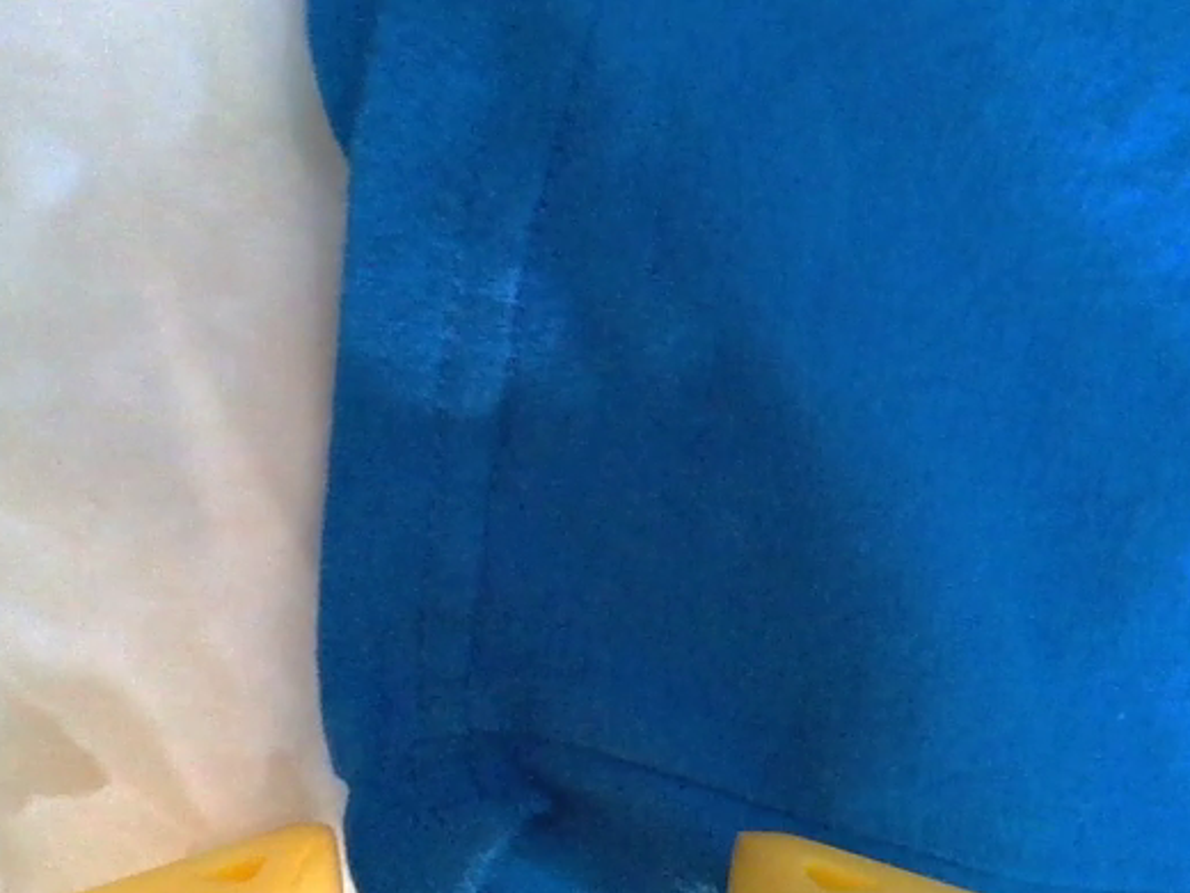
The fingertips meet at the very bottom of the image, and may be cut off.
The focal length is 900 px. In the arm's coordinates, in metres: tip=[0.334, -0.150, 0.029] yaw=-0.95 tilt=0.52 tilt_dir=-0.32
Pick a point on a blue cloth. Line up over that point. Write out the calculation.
Blue cloth: pixel (804, 470)
Where the gripper would land: (500, 836)
Error right in the image ≈ 0.038 m
Error up in the image ≈ 0.041 m
Image right, in the arm's axes = (cos(yaw), sin(yaw)) = (cos(-0.95), sin(-0.95)) = (0.582, -0.813)
Image up, in the arm's axes = (-sin(yaw), cos(yaw)) = (0.813, 0.582)
Move = error right × image right + error up × image up = 0.038 × (0.582, -0.813) + 0.041 × (0.813, 0.582) = (0.055, -0.007) m
Goal = tip + move = (0.334, -0.150) + (0.055, -0.007) = (0.389, -0.157) m
Length of the move = √(0.055² + (-0.007)²) = 0.055 m
Lined up to begin with (within 0.02 m)? 0.055 ≥ 0.02, so no
